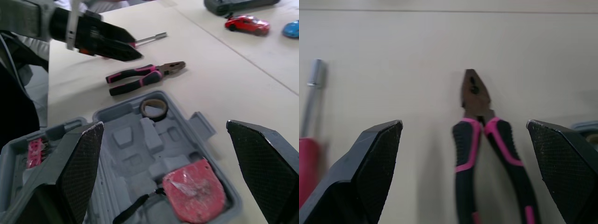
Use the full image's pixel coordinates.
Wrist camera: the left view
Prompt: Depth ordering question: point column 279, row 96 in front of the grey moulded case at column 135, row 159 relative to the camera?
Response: No

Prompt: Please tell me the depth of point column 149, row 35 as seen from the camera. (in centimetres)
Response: Approximately 46.6 centimetres.

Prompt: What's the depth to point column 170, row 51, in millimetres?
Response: Around 403 millimetres.

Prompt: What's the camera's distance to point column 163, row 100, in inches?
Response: Roughly 11.5 inches from the viewpoint.

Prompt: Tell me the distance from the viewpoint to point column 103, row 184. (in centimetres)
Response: Depth: 20.4 centimetres.

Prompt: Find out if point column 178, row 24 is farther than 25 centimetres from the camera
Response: Yes

